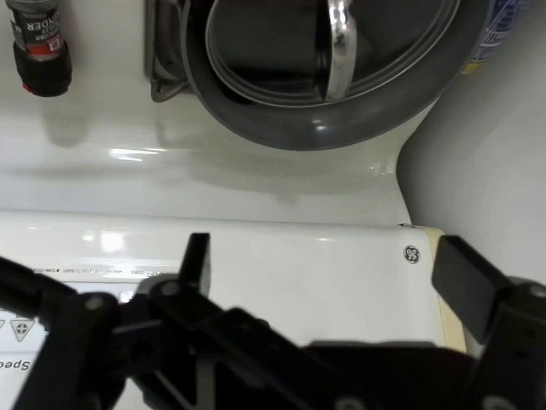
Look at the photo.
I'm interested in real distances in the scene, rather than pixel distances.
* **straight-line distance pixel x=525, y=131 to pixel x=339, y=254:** 190 millimeters
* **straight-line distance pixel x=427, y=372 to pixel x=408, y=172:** 440 millimeters
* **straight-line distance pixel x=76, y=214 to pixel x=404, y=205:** 352 millimeters
